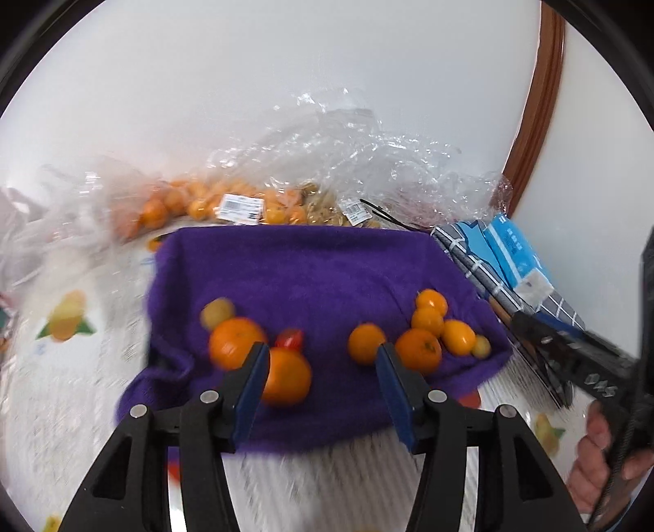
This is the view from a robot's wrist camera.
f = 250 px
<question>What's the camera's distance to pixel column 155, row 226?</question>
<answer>approx. 273 millimetres</answer>
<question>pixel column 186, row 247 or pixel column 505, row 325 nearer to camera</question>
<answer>pixel column 186, row 247</answer>
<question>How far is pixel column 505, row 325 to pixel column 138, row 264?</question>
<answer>approx. 454 millimetres</answer>
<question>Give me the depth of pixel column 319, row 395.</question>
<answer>approx. 176 millimetres</answer>
